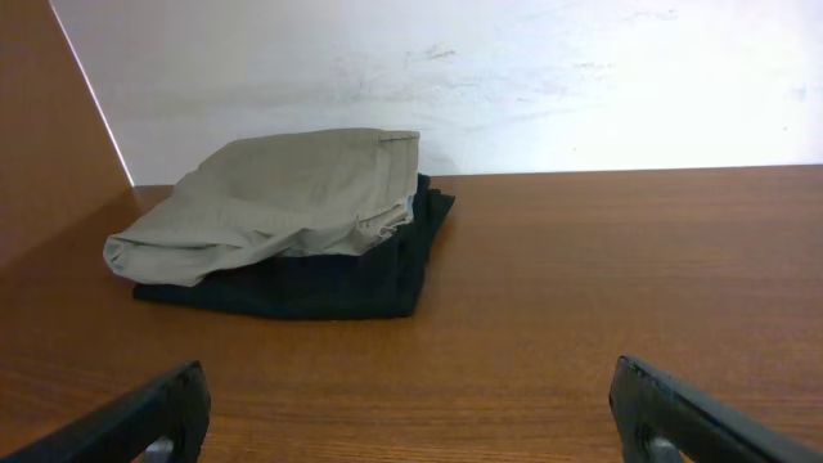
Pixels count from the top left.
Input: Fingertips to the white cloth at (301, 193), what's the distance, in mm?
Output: 380 millimeters, roughly.
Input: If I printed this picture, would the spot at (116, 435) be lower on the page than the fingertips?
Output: Yes.
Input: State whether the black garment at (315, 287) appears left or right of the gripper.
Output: The answer is left.
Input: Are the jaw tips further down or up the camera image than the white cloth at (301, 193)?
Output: In the camera image, the jaw tips appear further down.
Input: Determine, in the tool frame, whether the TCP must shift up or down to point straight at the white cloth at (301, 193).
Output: The gripper should go down.
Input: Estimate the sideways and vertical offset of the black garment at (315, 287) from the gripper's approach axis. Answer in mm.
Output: Shift 85 millimeters left and 131 millimeters down.
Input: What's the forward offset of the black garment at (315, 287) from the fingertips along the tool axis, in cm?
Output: Around 23.5 centimeters forward.
